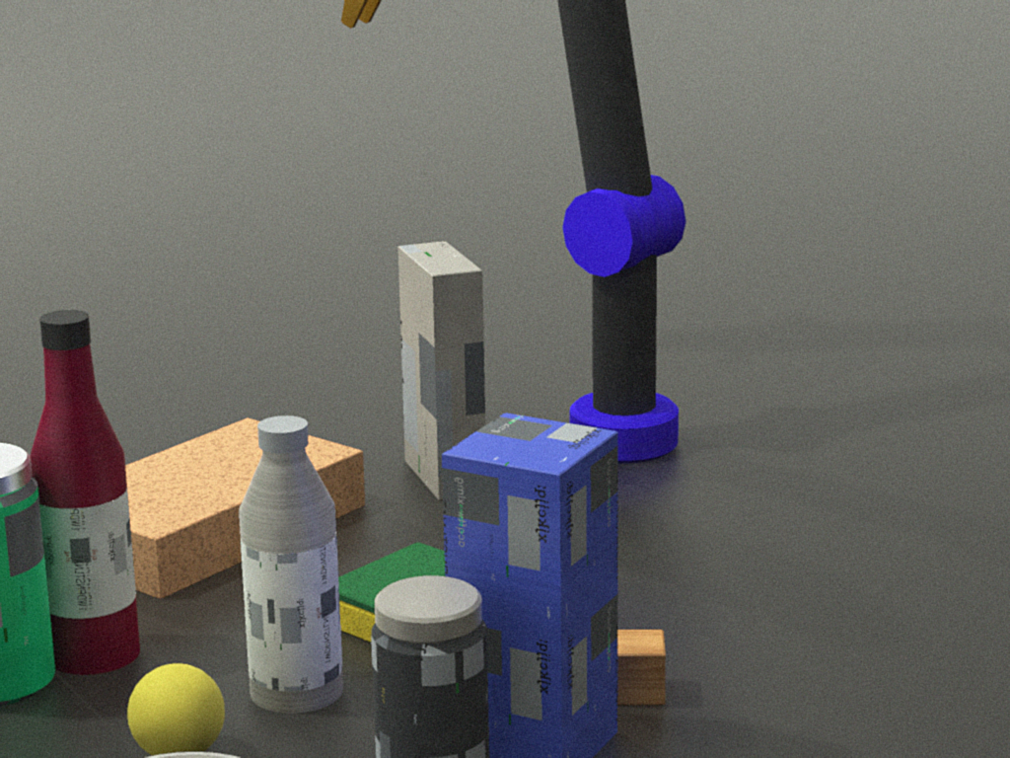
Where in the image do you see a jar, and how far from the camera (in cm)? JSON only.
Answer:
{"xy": [430, 670], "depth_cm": 112.8}

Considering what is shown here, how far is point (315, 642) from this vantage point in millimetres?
1295

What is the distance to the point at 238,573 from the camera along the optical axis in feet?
4.934

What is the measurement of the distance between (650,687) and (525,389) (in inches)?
23.58

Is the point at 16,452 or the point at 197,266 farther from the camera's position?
the point at 197,266

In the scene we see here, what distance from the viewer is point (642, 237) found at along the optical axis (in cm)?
163.6

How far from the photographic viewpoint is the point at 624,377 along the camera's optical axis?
168.7 cm

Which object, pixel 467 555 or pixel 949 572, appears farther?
pixel 949 572

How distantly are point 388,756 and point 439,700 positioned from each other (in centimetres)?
5.0

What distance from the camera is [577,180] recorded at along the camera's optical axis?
2601 mm

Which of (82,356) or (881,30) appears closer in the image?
(82,356)

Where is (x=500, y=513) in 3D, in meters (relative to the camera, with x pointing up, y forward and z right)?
(-0.075, 1.176, -0.002)

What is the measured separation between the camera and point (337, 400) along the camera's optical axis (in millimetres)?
1850

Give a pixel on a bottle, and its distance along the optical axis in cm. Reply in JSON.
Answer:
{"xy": [290, 575], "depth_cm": 127.5}

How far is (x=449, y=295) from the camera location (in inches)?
62.11

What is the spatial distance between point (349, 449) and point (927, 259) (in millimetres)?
870

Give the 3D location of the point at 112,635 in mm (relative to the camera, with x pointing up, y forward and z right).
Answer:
(-164, 1356, -251)

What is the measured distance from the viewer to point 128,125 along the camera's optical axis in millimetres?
2943

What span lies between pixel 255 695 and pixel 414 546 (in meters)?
0.200
